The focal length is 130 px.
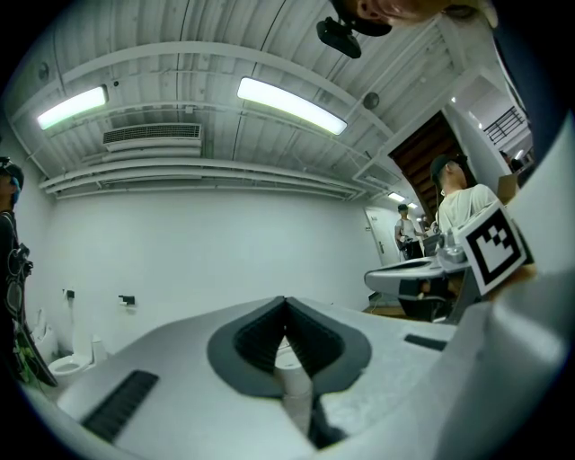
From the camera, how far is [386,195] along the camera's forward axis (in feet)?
11.061

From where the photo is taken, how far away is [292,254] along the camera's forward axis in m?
1.905

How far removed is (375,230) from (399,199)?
6.359ft

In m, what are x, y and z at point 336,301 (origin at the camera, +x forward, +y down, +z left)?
(1.906, 1.160, -0.776)

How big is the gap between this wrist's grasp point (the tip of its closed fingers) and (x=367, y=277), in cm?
12.3

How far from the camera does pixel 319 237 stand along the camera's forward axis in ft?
7.347

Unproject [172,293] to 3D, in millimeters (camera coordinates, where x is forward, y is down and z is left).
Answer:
(1099, 699, 1221)

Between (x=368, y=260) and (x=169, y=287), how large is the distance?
336.3cm

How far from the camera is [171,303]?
3.461 ft

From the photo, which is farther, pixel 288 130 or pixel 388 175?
pixel 388 175

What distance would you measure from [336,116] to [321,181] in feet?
3.472

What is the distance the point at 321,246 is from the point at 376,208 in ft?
8.860

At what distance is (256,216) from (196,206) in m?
0.830

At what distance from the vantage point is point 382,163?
208.2 centimetres

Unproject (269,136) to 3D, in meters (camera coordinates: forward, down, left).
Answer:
(1.577, -1.209, 0.224)

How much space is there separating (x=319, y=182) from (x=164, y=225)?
2.384m

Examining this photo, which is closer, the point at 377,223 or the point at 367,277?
the point at 367,277

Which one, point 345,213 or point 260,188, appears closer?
point 260,188

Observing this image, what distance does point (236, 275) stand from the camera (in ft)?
4.879

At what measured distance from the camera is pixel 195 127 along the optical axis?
3.413 feet

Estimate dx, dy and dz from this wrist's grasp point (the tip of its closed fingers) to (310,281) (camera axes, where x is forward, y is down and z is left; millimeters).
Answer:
(1746, 724, -328)

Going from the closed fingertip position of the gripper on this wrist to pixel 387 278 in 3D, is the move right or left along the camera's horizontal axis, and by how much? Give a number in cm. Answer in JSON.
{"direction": "right", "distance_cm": 11.9}

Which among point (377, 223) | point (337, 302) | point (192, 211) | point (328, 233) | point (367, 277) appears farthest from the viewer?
point (377, 223)

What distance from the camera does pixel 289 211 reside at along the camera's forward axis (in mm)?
2182

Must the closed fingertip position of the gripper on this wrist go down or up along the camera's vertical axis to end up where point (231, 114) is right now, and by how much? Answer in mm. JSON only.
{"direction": "up", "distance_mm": 1317}

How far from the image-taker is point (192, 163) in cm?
125.8

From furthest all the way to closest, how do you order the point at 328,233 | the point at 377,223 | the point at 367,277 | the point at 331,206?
the point at 377,223 → the point at 331,206 → the point at 328,233 → the point at 367,277
